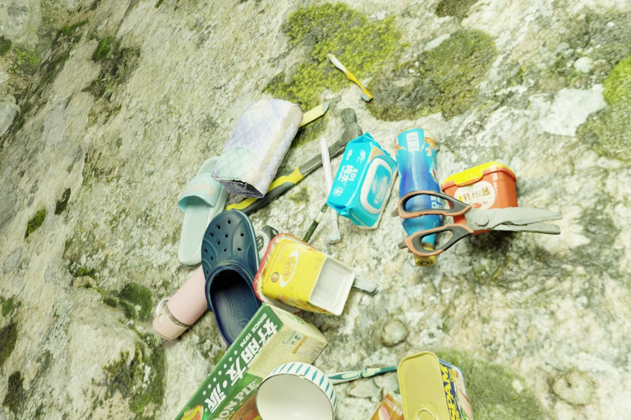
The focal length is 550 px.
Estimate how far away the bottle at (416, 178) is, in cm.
82.3
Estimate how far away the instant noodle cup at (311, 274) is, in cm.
85.4
